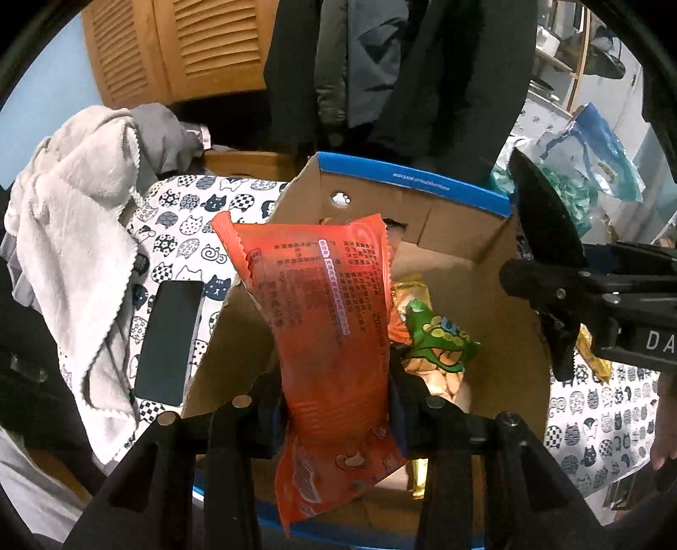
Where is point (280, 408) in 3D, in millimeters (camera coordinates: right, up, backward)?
(-18, -40, -76)

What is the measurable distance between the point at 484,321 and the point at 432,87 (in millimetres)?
482

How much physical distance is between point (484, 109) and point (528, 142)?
28.9 cm

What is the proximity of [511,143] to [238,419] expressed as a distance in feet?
2.234

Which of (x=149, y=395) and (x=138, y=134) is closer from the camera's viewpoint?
(x=149, y=395)

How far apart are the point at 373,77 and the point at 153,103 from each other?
0.608 meters

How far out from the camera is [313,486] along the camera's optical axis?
0.266ft

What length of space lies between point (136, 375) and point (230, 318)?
20.1 cm

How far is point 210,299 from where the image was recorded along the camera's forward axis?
285 millimetres

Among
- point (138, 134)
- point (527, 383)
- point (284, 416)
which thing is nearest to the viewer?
point (284, 416)

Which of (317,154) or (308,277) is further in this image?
(317,154)

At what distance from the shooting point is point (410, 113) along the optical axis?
447 mm

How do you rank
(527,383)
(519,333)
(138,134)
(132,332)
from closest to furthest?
(527,383) → (519,333) → (132,332) → (138,134)

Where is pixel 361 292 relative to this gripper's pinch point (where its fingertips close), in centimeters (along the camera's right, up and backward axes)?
(0.9, 3.2, 3.7)

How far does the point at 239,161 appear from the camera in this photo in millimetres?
707

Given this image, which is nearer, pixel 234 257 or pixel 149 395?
pixel 234 257

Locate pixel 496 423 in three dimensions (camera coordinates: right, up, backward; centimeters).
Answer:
(5.1, -4.4, -6.3)

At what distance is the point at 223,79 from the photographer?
18.17 inches

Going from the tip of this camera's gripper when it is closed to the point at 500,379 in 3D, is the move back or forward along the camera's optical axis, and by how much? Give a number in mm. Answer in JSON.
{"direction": "forward", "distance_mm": 57}

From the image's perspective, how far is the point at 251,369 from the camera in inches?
7.42

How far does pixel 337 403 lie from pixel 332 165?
0.776 feet

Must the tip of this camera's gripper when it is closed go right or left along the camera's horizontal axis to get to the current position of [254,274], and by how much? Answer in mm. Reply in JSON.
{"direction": "left", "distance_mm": 28}

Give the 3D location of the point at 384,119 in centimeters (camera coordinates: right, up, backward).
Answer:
(10.3, 35.9, -47.4)

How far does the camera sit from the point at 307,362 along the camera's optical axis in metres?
0.080

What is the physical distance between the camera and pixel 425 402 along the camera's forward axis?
0.075m

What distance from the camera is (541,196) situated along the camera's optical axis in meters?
0.077

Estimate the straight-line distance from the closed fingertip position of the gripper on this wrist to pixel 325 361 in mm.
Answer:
50
